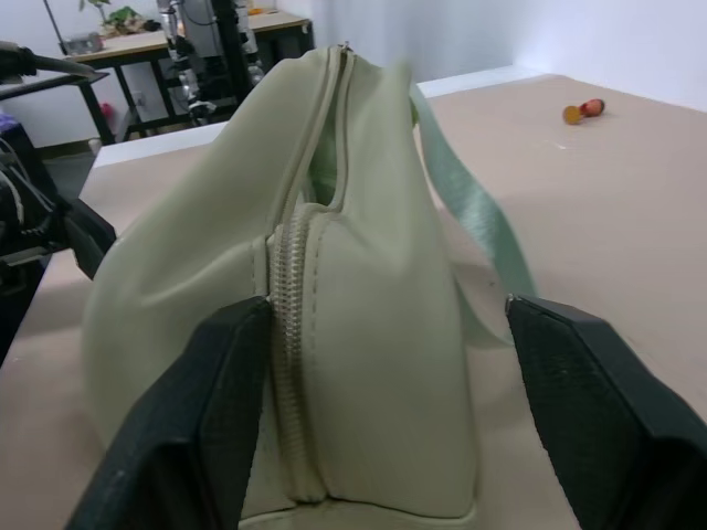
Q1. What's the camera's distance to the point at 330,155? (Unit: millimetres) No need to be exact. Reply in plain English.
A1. The depth is 144mm.

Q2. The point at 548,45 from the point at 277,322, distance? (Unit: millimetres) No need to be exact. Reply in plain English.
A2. Looks like 845mm.

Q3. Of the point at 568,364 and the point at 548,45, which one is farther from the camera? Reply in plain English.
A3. That's the point at 548,45.

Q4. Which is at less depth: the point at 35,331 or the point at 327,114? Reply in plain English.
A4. The nearer one is the point at 327,114.

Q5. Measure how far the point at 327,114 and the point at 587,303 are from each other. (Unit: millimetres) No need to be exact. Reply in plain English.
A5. Close to 218mm.

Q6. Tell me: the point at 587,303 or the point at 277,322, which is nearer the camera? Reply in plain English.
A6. That's the point at 277,322.

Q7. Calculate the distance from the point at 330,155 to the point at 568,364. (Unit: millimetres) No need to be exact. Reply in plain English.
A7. roughly 98mm

